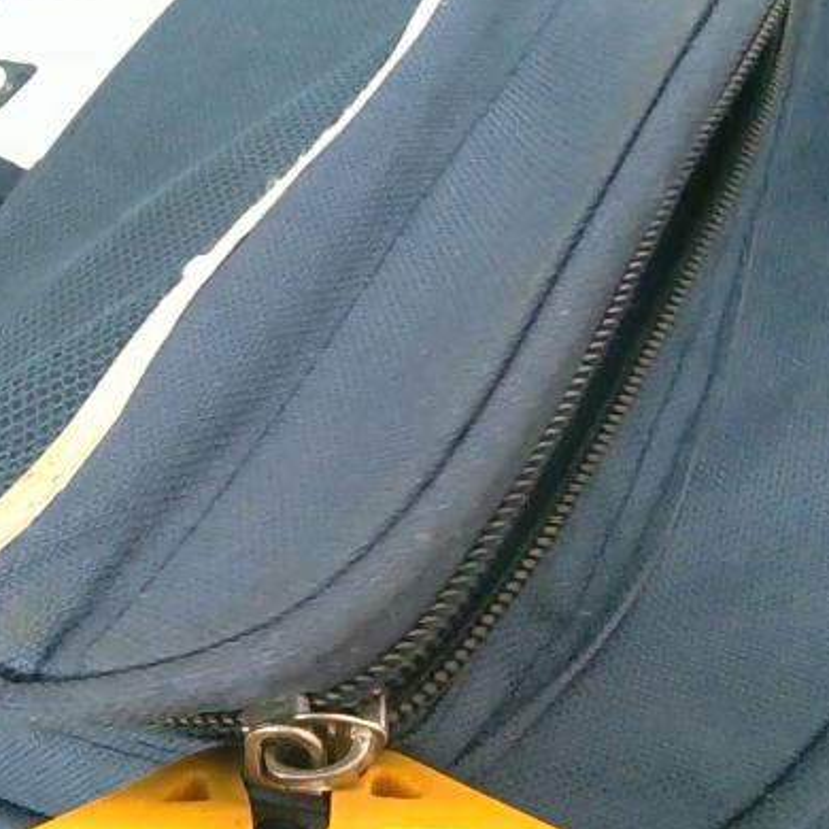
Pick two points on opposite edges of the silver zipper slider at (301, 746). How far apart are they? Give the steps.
Actual size ~ 1.4 cm
Edges: (245, 746), (385, 746)
Apparent size = 385 - 245 = 140 px
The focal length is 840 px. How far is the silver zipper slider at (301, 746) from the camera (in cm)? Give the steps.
Depth = focal length * actual size / apparent size = 840 * 1.4 / 140 = 8.4 cm
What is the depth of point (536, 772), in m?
0.112
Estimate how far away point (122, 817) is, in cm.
7.5
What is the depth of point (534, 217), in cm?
9.4
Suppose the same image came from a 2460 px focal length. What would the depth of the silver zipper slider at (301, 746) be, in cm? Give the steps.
Depth = focal length * actual size / apparent size = 2460 * 1.4 / 140 = 24.6 cm
